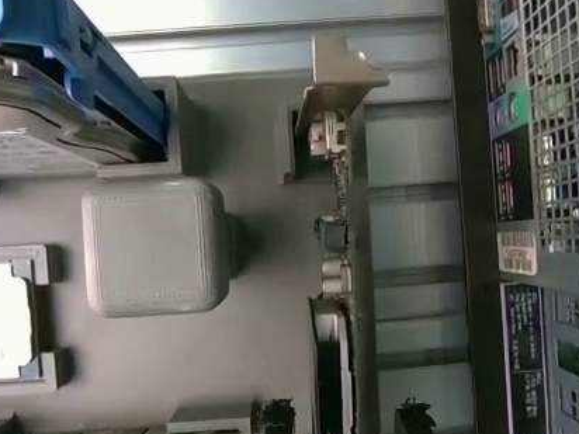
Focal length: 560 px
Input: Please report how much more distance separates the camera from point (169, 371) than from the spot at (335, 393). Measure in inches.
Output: Roughly 2.8 inches
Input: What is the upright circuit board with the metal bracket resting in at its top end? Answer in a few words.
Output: A grey slotted holder
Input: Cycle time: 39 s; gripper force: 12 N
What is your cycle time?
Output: 39 s
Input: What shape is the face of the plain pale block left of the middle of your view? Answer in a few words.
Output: A square with rounded corners
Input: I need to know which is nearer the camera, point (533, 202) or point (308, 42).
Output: Point (533, 202)
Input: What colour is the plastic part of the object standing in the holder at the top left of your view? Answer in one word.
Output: Blue
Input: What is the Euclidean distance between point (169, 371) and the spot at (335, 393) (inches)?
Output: Roughly 4.0 inches
